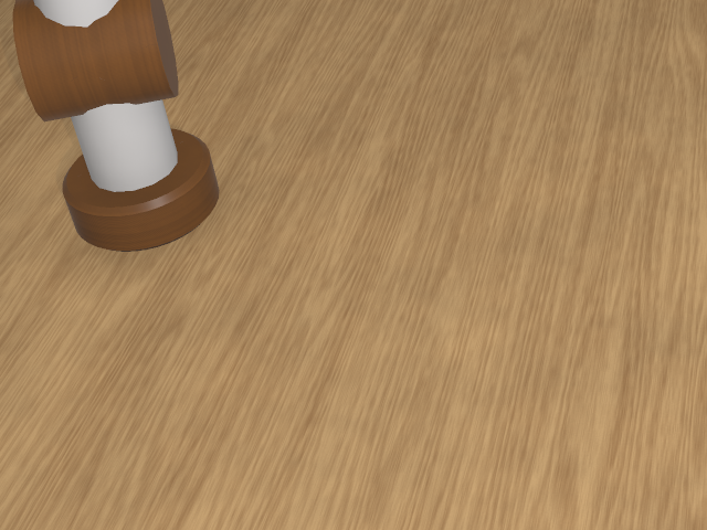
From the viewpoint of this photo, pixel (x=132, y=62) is 711 mm away.
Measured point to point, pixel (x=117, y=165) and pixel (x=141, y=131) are 27 mm apart.
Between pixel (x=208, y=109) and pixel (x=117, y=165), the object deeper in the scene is pixel (x=208, y=109).
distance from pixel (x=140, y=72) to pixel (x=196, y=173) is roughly 88 mm
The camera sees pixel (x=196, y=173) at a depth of 779 mm.
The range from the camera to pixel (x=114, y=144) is 752 mm.
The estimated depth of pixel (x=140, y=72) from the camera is 715 mm.
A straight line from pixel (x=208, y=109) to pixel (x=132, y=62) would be 197 mm long.
